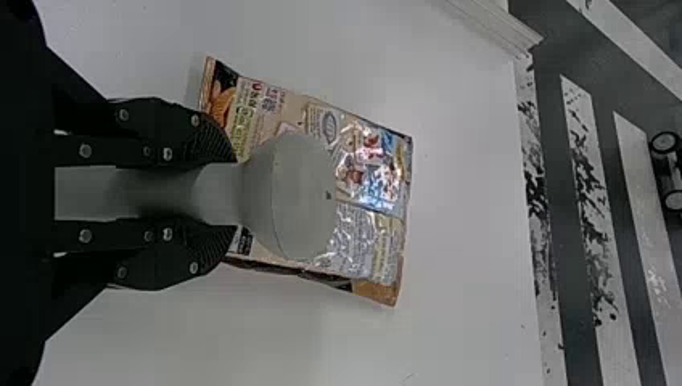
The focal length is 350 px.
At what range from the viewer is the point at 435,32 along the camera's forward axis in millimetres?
491

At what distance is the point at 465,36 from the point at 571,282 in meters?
1.829

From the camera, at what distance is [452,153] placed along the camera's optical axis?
447 millimetres

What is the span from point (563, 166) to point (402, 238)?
2.206 m

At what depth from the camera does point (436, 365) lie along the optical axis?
35.2cm

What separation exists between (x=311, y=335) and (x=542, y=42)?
2.767 metres

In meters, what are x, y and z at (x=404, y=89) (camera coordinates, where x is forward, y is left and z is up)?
(0.430, -0.072, 0.126)

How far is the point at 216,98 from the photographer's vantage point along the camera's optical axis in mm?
275

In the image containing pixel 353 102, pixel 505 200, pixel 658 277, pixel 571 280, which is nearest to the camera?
pixel 353 102

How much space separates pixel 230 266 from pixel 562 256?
6.728ft

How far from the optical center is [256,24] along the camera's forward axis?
0.342 m

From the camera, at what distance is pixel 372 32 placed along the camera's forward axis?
42.5 cm

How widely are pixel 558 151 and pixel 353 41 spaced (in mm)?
2165

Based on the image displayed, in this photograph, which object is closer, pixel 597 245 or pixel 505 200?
pixel 505 200

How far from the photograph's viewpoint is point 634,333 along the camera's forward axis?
206.9cm

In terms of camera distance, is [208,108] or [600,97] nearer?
[208,108]

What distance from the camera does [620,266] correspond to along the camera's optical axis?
2186 mm

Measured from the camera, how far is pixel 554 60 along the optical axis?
2413 mm

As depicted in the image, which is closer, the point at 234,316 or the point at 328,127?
the point at 234,316

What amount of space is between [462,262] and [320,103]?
24.6 cm

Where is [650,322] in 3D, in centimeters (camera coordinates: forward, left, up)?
(220.6, -193.4, -83.4)

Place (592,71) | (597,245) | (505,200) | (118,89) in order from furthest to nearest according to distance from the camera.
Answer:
1. (592,71)
2. (597,245)
3. (505,200)
4. (118,89)

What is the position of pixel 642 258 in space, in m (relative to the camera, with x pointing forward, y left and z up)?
(2.375, -2.031, -0.458)
